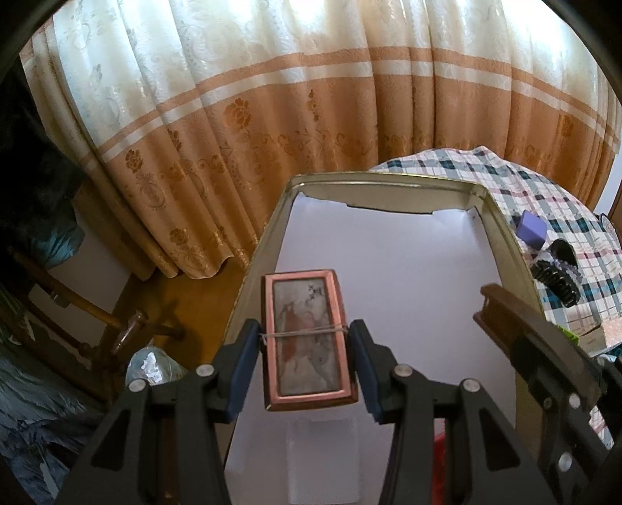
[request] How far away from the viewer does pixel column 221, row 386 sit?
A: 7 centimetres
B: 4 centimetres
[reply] A: 7 centimetres
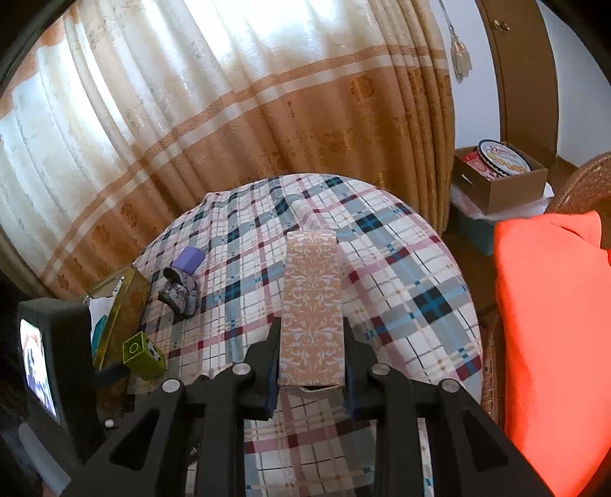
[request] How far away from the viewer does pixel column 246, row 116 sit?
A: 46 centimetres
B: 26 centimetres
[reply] A: 46 centimetres
